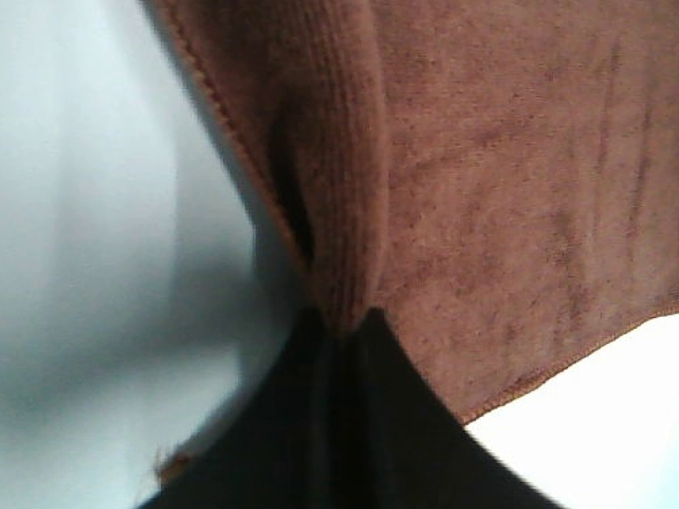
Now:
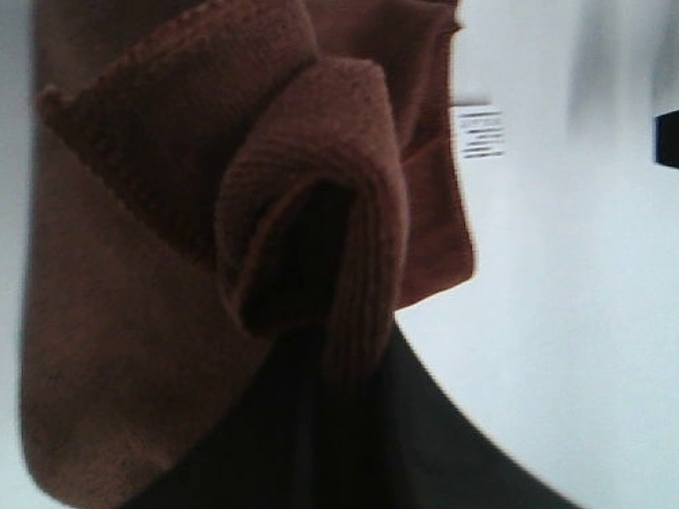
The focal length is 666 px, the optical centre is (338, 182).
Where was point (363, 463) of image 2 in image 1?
on the gripper
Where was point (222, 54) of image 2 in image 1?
moved
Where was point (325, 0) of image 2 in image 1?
out of view
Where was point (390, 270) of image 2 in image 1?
moved
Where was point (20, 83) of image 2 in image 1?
out of view
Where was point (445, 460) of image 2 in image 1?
on the gripper
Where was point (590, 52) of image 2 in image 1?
out of view
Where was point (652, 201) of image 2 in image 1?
out of view
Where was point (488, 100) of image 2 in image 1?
out of view
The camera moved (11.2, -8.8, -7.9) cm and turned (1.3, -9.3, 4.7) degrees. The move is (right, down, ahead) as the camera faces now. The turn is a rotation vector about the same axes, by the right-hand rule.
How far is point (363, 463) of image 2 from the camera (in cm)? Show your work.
Match in image 1: it moves with the camera, so can't triangulate
Estimated depth ≈ 9.9 cm
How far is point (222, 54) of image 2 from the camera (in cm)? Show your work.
Match in image 1: it moved, so can't triangulate
Estimated depth ≈ 11.0 cm
